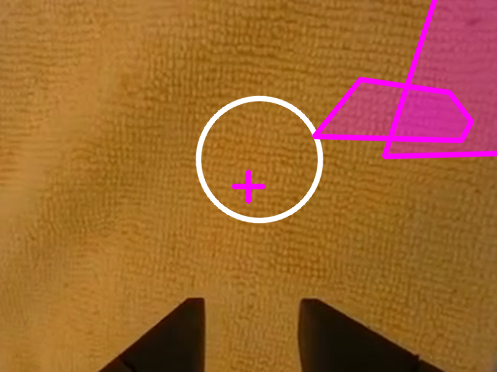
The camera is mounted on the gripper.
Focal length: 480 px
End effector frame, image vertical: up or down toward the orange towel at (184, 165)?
Up from the camera's view.
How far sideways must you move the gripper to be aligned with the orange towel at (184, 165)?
Maybe 0.019 m left.
